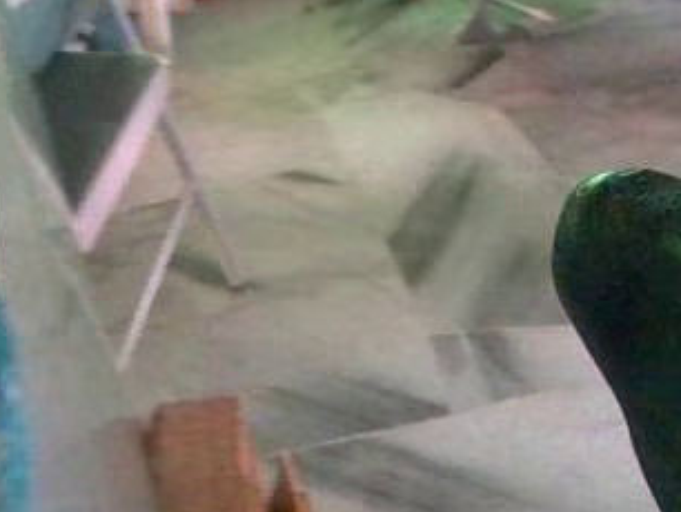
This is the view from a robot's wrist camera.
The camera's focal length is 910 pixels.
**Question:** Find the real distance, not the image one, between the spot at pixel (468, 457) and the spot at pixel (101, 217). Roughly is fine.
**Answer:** 49 centimeters

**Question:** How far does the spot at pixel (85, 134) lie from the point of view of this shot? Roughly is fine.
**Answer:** 92 centimeters

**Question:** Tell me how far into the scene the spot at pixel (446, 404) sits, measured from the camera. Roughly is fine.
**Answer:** 112 centimeters

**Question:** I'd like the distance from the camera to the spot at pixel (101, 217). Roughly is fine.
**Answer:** 87 centimeters

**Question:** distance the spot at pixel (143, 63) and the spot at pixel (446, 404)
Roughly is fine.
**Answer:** 54 centimeters

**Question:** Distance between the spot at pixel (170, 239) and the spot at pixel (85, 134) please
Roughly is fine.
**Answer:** 21 centimeters

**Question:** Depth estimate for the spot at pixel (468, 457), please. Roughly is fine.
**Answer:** 106 centimeters

